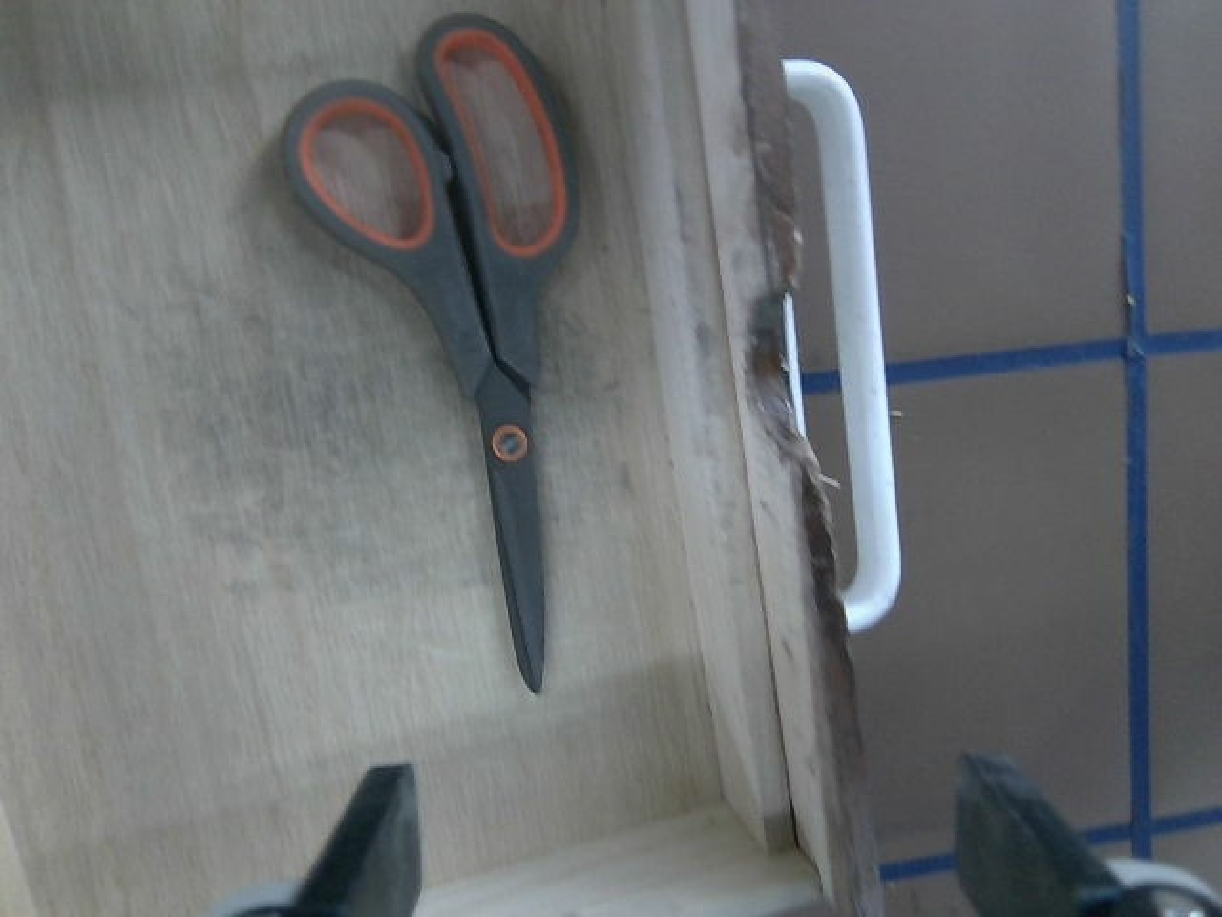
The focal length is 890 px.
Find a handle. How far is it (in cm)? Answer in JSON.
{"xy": [821, 90], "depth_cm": 24.4}
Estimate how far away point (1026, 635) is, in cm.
41.6
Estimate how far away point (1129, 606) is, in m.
0.419
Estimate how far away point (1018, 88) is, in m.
0.374
